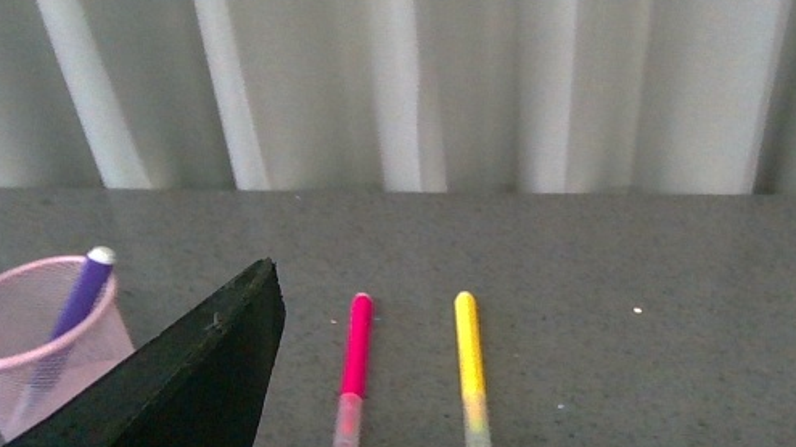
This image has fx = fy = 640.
Would taping a card over the left half of the image leave the cup mostly uncovered?
No

Would pulling the cup to the left bring it closer to the centre of the photo?
No

